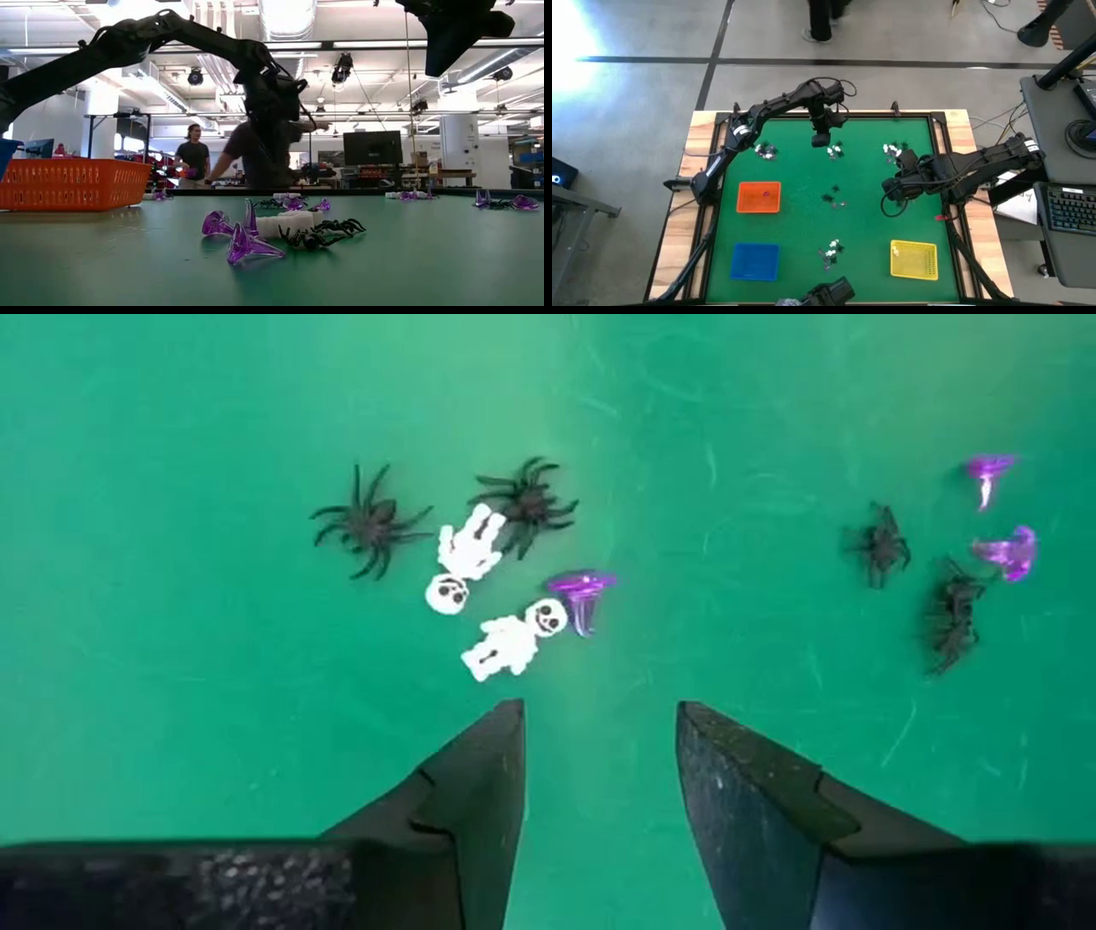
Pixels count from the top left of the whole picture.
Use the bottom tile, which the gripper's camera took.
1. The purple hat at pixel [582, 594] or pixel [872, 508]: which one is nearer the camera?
purple hat at pixel [582, 594]
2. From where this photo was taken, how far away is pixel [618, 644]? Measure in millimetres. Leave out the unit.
196
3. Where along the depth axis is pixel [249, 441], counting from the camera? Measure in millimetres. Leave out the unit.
157
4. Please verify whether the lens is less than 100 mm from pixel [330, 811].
no
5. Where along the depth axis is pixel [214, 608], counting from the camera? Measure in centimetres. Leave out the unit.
15.7
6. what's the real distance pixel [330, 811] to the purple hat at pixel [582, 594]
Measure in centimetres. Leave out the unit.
10.6
